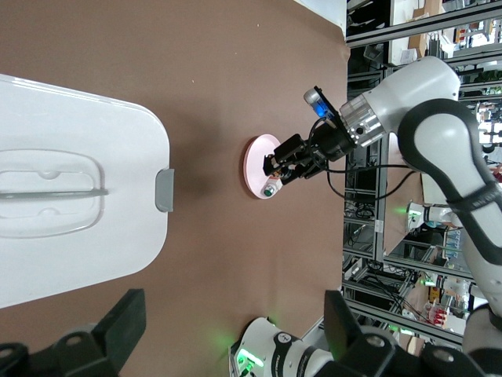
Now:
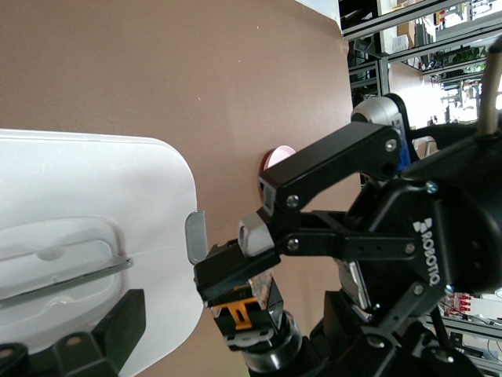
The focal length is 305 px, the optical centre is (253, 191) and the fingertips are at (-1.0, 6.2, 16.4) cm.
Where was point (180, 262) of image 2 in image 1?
[147, 205]
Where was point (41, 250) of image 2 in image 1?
[41, 170]
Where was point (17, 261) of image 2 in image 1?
[23, 174]
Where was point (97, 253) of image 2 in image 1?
[82, 182]
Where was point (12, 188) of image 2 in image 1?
[27, 122]
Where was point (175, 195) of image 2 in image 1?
[150, 152]
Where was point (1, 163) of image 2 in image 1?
[21, 103]
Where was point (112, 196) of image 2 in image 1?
[100, 143]
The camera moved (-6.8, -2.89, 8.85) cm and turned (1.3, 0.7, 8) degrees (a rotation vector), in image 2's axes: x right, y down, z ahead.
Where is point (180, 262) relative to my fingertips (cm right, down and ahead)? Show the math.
Same point in image 1: (147, 205)
Lens distortion: small
Without the rotation = (147, 205) rotated by (-1.3, -0.7, -8) degrees = (146, 227)
Shift in y = 227 - 262 = -35 px
Pixels from centre = 227 - 191 = 36 px
Depth = (focal length * move down - pixels from centre * move ahead) / shift = (305 * (-2.89) - 36 * 8.85) / (-35) = (-881.45 - 318.6) / (-35) = -1200.05 / (-35) = 34.3 cm
Right of the camera = (x - centre x) * depth / focal length = (180 - 253) * 34.3 / 305 = -8.2 cm
Down from the camera = (y - centre y) * depth / focal length = (262 - 191) * 34.3 / 305 = 8.0 cm
From the fingertips = (right, down, depth) - fingertips = (-8.2, 8.0, 34.3) - (-1.0, 6.2, 16.4) = (-7.2, 1.8, 17.9) cm
Between the fingers? no
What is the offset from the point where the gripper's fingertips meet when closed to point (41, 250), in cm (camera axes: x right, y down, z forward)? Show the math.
Same point in image 1: (41, 170)
Lens distortion: small
Without the rotation = (41, 170) rotated by (-1.3, -0.7, -8) degrees = (35, 207)
Shift in y = 207 - 250 = -43 px
Pixels from centre = 207 - 191 = 16 px
Depth = (focal length * move down - pixels from centre * move ahead) / shift = (305 * (-2.89) - 16 * 8.85) / (-43) = (-881.45 - 141.6) / (-43) = -1023.05 / (-43) = 23.8 cm
Right of the camera = (x - centre x) * depth / focal length = (41 - 253) * 23.8 / 305 = -16.5 cm
Down from the camera = (y - centre y) * depth / focal length = (250 - 191) * 23.8 / 305 = 4.6 cm
From the fingertips = (right, down, depth) - fingertips = (-16.5, 4.6, 23.8) - (-1.0, 6.2, 16.4) = (-15.5, -1.6, 7.4) cm
Between the fingers? no
